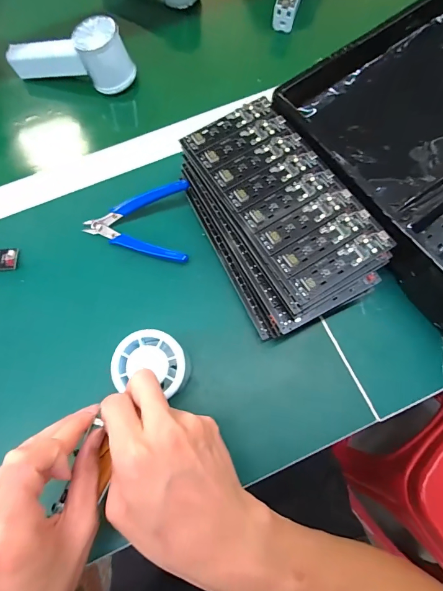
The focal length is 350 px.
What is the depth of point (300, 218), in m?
0.304
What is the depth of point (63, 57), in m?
0.397
